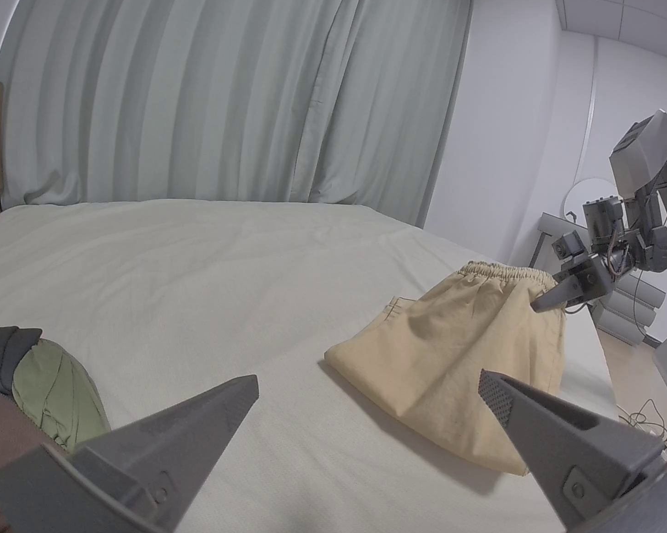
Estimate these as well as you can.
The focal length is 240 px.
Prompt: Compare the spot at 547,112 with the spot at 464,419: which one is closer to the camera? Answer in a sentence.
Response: It looks like the spot at 464,419 is nearer.

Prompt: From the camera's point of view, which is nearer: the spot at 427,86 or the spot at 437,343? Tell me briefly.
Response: Going with the spot at 437,343.

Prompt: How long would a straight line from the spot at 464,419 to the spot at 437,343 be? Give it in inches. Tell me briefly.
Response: Roughly 3.8 in in a straight line.

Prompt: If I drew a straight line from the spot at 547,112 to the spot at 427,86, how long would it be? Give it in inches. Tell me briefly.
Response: 47.0 in or so.

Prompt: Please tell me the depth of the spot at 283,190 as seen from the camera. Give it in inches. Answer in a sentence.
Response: I'd estimate 50.0 in.

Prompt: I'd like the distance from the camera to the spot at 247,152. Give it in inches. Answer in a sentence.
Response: The spot at 247,152 sits about 41.1 in away.

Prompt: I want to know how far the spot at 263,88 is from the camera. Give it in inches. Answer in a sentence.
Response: It's roughly 36.5 in from the lens.

